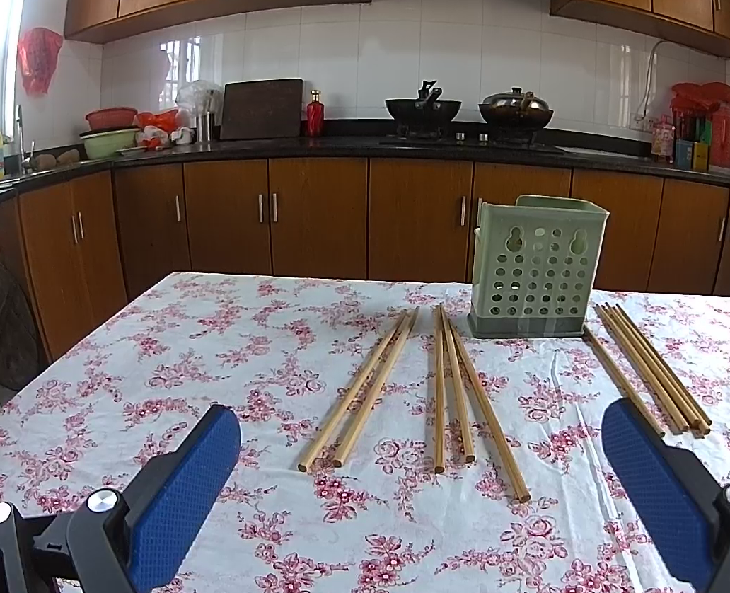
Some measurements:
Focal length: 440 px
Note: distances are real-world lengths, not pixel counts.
The spot at column 615, row 331 is how far from the spot at column 455, row 168?
About 114.3 cm

The spot at column 702, row 444 is how far from the spot at column 294, row 281?
About 50.2 cm

The spot at column 393, row 453 is how far from the spot at column 241, row 510?
About 11.0 cm

Compare the depth of the spot at column 615, row 331 and the spot at column 702, row 444. Which is farther?
The spot at column 615, row 331

